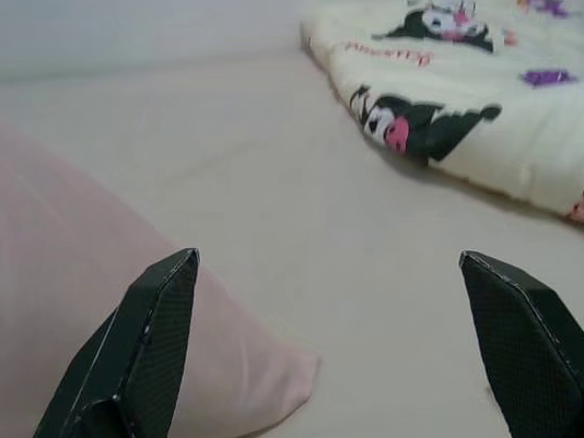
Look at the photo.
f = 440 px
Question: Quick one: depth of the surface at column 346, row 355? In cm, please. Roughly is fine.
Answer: 31 cm

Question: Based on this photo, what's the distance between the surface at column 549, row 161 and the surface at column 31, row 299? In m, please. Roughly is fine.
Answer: 0.43 m

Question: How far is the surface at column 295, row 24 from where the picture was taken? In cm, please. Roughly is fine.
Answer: 91 cm

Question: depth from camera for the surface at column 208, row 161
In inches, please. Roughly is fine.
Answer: 22 in

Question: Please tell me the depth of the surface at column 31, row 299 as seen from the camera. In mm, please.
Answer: 144 mm

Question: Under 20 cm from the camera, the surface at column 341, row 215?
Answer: Nope

